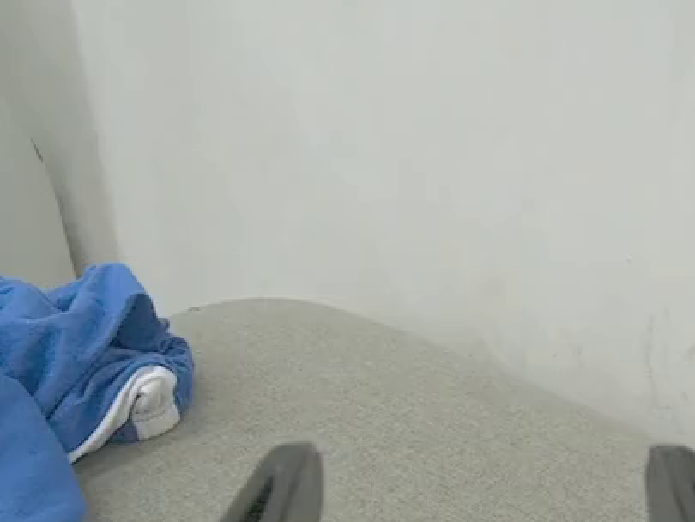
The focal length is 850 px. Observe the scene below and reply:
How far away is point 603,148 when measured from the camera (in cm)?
55.2

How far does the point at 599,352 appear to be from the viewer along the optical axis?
1.965 ft

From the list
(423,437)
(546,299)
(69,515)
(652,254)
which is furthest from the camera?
(546,299)

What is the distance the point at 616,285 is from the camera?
0.571m

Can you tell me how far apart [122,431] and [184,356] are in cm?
5.7

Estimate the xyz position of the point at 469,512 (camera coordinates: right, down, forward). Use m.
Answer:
(0.052, 0.108, 0.355)

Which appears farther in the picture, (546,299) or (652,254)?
(546,299)

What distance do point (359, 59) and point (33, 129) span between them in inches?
24.36

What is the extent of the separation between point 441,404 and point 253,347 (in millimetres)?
134

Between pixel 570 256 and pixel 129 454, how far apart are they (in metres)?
0.332

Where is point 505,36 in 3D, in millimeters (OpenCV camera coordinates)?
(108, -152, 587)

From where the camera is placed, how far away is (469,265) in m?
0.671

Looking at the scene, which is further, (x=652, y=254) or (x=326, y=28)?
(x=326, y=28)

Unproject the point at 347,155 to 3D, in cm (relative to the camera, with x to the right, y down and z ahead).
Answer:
(0.2, -8.8, 74.3)

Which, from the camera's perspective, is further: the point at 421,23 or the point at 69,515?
the point at 421,23

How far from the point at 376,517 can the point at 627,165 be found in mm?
305

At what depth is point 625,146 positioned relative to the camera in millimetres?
539

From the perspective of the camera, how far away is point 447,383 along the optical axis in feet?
1.592

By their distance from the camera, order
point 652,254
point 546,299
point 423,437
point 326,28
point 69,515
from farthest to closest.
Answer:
point 326,28 → point 546,299 → point 652,254 → point 423,437 → point 69,515

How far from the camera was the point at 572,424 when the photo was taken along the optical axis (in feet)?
1.456

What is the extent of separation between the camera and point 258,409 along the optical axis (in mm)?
451

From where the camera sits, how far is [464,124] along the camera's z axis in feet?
2.089

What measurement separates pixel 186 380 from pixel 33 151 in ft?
2.356
